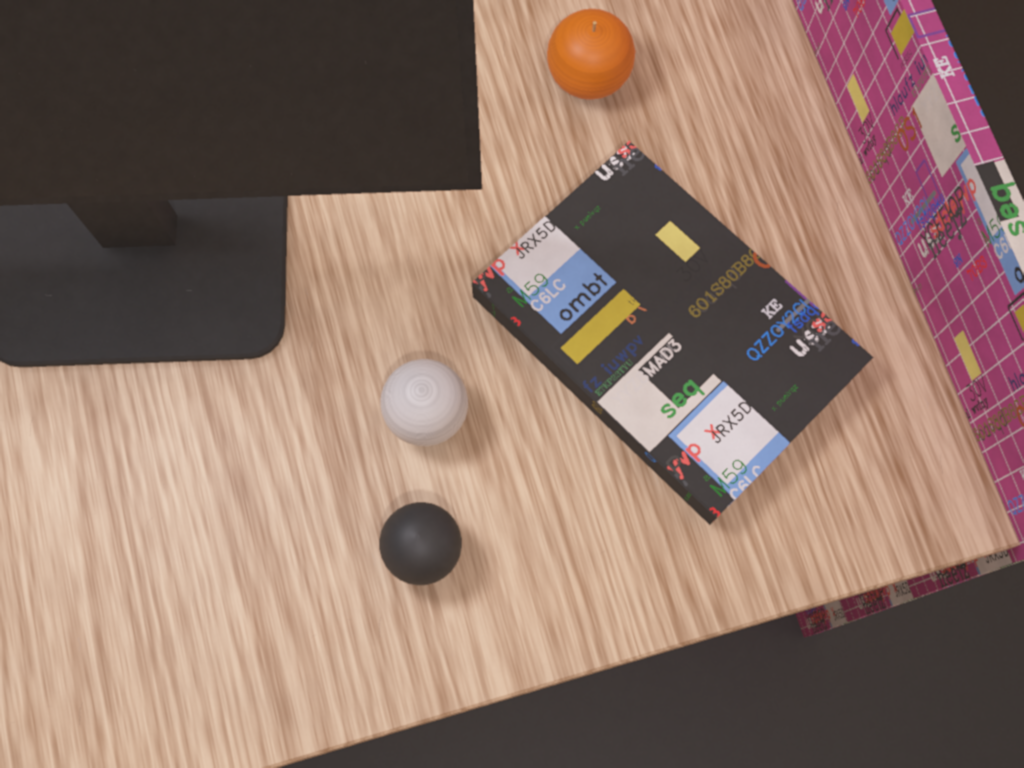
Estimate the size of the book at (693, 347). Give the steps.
Actual size: about 24.3 cm
Edges: (552, 211), (791, 441)
Size in pixels = sqrt((791 - 552)^2 + (441 - 211)^2) = 332 px
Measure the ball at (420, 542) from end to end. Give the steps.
Actual size: about 5.5 cm
Edges: (420, 502), (420, 585)
Size in pixels = 585 - 502 = 83 px
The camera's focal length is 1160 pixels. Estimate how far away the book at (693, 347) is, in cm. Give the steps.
Depth = focal length * actual size / size in pixels = 1160 * 24.3 / 332 = 84.9 cm
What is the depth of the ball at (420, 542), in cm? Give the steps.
Depth = focal length * actual size / size in pixels = 1160 * 5.5 / 83 = 76.9 cm
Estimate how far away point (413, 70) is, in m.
0.647
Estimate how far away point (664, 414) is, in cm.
82.3
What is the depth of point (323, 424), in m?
0.850
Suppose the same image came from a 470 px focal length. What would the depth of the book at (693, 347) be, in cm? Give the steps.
Depth = focal length * actual size / size in pixels = 470 * 24.3 / 332 = 34.4 cm
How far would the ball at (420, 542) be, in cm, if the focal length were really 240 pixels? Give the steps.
Depth = focal length * actual size / size in pixels = 240 * 5.5 / 83 = 15.9 cm
